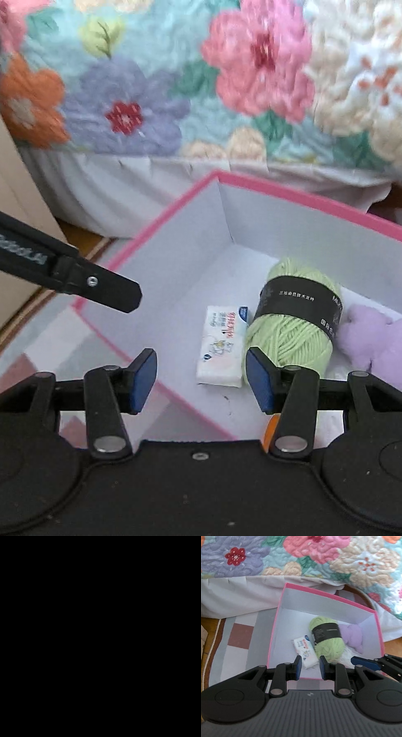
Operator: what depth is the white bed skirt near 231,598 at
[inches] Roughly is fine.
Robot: 10 inches
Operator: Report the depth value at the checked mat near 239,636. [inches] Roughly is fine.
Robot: 11 inches
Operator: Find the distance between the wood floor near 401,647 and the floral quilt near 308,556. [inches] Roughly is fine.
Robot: 26 inches
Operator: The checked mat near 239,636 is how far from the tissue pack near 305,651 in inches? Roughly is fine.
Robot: 7 inches
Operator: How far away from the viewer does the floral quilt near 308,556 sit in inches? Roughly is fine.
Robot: 9 inches
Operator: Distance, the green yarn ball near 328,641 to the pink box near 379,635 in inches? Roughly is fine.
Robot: 6 inches
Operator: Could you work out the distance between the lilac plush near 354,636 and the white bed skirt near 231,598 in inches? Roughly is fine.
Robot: 15 inches
